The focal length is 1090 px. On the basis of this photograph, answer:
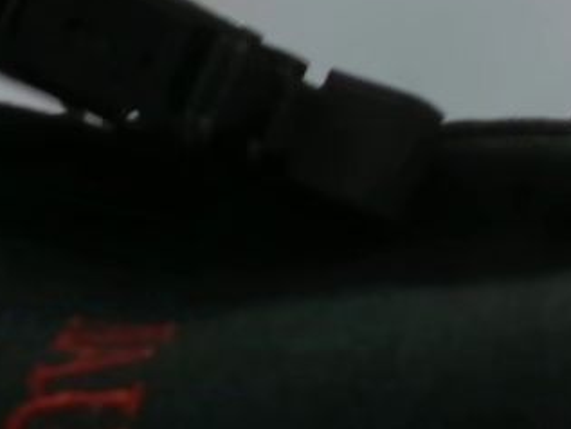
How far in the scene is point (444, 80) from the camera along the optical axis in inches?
28.33

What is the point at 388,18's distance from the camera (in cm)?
77.3

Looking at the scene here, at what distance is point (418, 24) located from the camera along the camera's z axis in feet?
2.470

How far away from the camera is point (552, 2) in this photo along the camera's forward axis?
691mm
